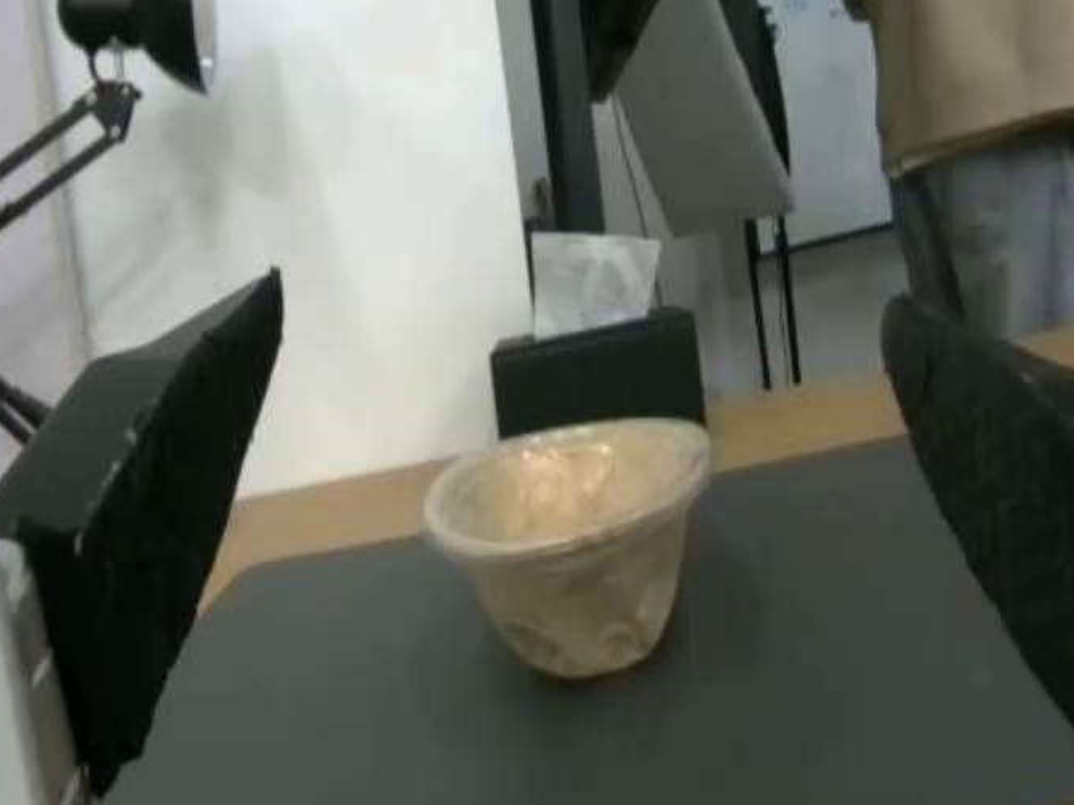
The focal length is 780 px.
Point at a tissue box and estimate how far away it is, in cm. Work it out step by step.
Position in the image: (629, 368)
Edges: (493, 379), (698, 364)
Span in the image = √((698 − 493)² + (379 − 364)²) = 206 px
True span ≈ 19.4 cm
Distance from the camera = focal length × true span ÷ span in the image = 780 × 19.4 ÷ 206 = 73.5 cm
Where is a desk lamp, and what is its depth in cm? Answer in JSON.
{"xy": [154, 8], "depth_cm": 73.0}
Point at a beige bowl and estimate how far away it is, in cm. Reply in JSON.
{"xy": [597, 528], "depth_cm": 31.8}
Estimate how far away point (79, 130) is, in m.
0.894
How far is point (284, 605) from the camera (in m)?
0.545
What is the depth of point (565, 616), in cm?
34.5
